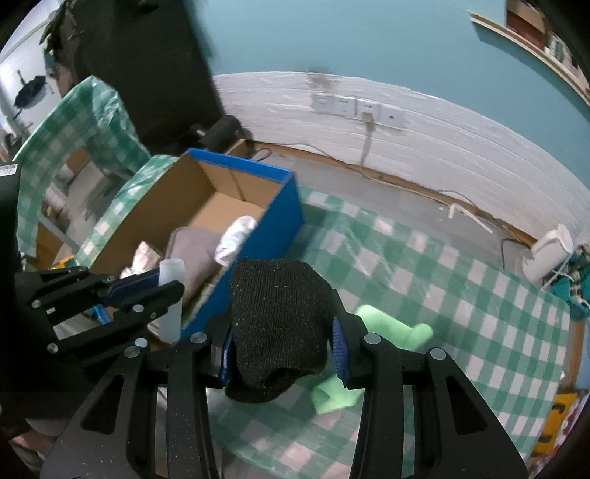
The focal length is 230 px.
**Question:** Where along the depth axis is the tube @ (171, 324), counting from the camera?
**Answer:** 17.1 centimeters

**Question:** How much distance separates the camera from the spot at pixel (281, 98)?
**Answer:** 80.8 centimeters

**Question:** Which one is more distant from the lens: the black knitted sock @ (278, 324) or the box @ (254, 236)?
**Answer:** the box

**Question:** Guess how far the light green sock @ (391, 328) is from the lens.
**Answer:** 26.5 centimeters

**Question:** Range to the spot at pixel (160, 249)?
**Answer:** 39.6 centimeters

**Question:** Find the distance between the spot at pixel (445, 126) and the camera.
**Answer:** 53.9 centimeters

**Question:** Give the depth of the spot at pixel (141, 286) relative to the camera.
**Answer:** 14.2 centimeters

